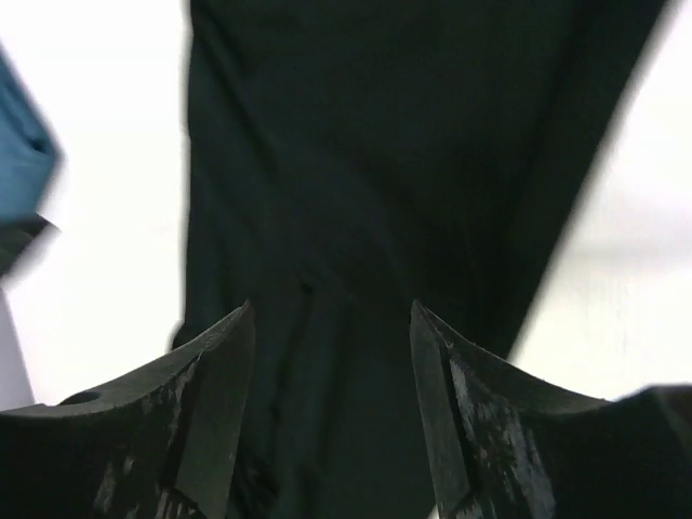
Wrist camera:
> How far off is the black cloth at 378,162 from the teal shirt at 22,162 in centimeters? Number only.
40.3
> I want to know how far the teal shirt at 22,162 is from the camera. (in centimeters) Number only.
42.5
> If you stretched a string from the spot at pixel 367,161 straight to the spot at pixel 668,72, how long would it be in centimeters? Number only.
13.3
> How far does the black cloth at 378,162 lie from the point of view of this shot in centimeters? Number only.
22.6
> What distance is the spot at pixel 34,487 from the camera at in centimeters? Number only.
5.0
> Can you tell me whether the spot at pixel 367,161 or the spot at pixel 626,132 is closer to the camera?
spot at pixel 626,132
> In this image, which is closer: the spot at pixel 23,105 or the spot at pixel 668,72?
spot at pixel 668,72
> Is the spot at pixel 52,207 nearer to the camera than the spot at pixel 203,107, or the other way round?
spot at pixel 203,107
